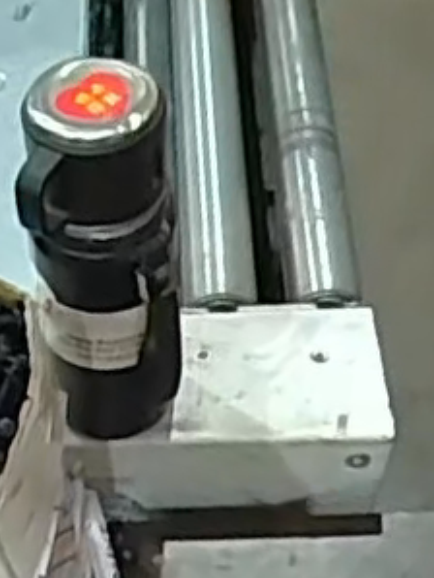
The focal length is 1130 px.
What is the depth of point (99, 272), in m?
0.568
